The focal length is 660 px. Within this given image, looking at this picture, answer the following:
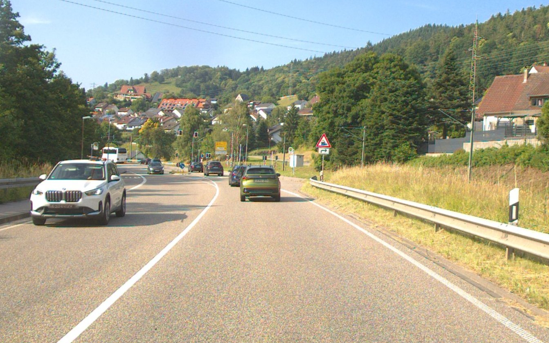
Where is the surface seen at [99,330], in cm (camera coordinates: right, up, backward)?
(-160, -138, -612)

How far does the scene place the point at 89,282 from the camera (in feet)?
28.7

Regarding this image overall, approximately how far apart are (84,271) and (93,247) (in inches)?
115

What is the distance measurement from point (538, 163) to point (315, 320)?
189 ft

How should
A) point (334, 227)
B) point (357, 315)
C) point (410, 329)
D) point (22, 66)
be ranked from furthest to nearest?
point (22, 66) → point (334, 227) → point (357, 315) → point (410, 329)

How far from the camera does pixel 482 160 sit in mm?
71671

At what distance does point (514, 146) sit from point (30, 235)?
5945 cm

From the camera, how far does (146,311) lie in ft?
22.7

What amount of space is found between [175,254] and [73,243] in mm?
2824

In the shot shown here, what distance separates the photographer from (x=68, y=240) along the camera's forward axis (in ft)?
44.8

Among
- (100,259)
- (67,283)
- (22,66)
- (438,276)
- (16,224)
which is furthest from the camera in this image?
(22,66)

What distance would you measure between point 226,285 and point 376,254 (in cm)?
382

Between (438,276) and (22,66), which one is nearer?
(438,276)

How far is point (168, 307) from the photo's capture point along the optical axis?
282 inches

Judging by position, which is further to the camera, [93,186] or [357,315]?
[93,186]

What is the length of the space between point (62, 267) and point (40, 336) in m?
4.20

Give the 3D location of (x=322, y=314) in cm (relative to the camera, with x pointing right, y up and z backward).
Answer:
(50, -142, -689)

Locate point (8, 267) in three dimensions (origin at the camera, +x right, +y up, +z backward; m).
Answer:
(-3.99, -1.37, -10.09)

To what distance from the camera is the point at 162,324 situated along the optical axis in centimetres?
648

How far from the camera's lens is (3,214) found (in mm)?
18443

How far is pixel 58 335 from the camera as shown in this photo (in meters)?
6.02

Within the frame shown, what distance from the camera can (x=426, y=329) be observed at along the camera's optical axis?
623cm

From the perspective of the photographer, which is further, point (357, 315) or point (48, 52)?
point (48, 52)
